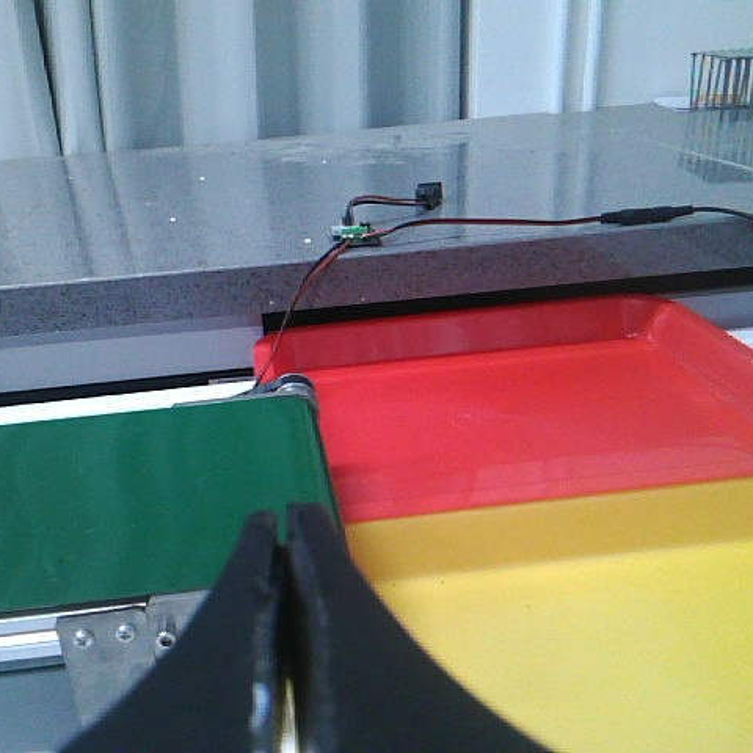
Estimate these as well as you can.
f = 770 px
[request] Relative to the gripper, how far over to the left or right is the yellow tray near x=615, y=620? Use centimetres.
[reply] 14.6 cm to the right
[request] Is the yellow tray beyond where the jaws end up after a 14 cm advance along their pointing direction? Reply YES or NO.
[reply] YES
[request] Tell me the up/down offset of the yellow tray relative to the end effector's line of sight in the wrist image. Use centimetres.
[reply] 16.1 cm down
